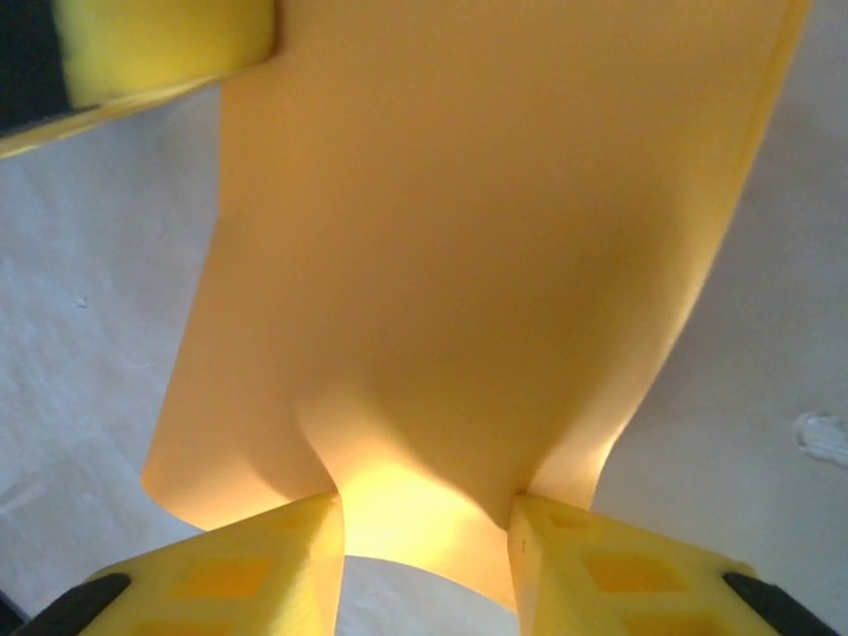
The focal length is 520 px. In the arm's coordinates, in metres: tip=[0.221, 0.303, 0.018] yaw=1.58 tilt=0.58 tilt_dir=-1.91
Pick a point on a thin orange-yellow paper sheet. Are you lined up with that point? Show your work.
Thin orange-yellow paper sheet: at (478, 195)
Spot straight below the gripper: (450, 497)
Error right in the picture: about 0.005 m
Error up in the picture: about 0.057 m
Picture right, in the arm's axes = (cos(yaw), sin(yaw)) = (cos(1.58), sin(1.58)) = (-0.009, 1.000)
Picture up, in the arm's axes = (-sin(yaw), cos(yaw)) = (-1.000, -0.009)
Move = error right * picture right + error up * picture up = 0.005 * (-0.009, 1.000) + 0.057 * (-1.000, -0.009) = (-0.057, 0.004) m
Goal = tip + move = (0.221, 0.303) + (-0.057, 0.004) = (0.164, 0.307) m
Length of the move = sqrt((-0.057)^2 + 0.004^2) = 0.057 m
Lined up (within 0.02 m)? 0.057 >= 0.02, so no
